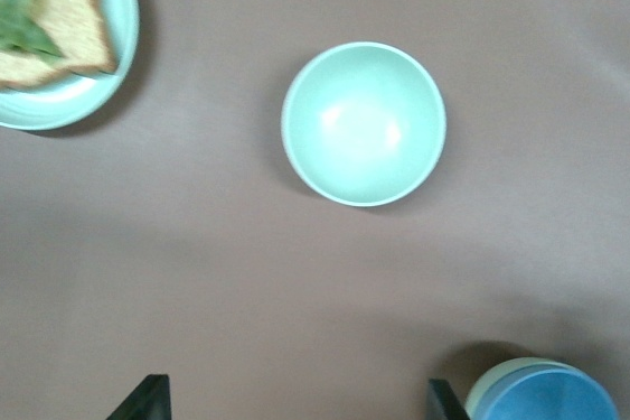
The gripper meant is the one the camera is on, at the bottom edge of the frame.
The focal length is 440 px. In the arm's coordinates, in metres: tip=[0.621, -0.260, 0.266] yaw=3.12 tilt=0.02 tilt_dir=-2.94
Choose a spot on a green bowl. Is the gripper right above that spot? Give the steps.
Green bowl: at (363, 123)
Where the gripper would land: (310, 278)
Gap right in the picture ≈ 0.052 m
Gap up in the picture ≈ 0.147 m
Picture right, in the arm's axes = (cos(yaw), sin(yaw)) = (cos(3.12), sin(3.12)) = (-1.000, 0.022)
Picture up, in the arm's axes = (-sin(yaw), cos(yaw)) = (-0.022, -1.000)
Move = gap right · picture right + gap up · picture up = 0.052 · (-1.000, 0.022) + 0.147 · (-0.022, -1.000) = (-0.055, -0.146) m
Goal = tip + move = (0.621, -0.260) + (-0.055, -0.146) = (0.566, -0.406) m
Length of the move = √((-0.055)² + (-0.146)²) = 0.156 m
Lined up (within 0.02 m)? 0.156 ≥ 0.02, so no
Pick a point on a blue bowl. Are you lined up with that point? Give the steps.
Blue bowl: at (547, 403)
Where the gripper would land: (310, 278)
Gap right in the picture ≈ 0.233 m
Gap up in the picture ≈ -0.128 m
Picture right, in the arm's axes = (cos(yaw), sin(yaw)) = (cos(3.12), sin(3.12)) = (-1.000, 0.022)
Picture up, in the arm's axes = (-sin(yaw), cos(yaw)) = (-0.022, -1.000)
Move = gap right · picture right + gap up · picture up = 0.233 · (-1.000, 0.022) + (-0.128) · (-0.022, -1.000) = (-0.230, 0.133) m
Goal = tip + move = (0.621, -0.260) + (-0.230, 0.133) = (0.391, -0.127) m
Length of the move = √((-0.230)² + 0.133²) = 0.266 m
Lined up (within 0.02 m)? 0.266 ≥ 0.02, so no
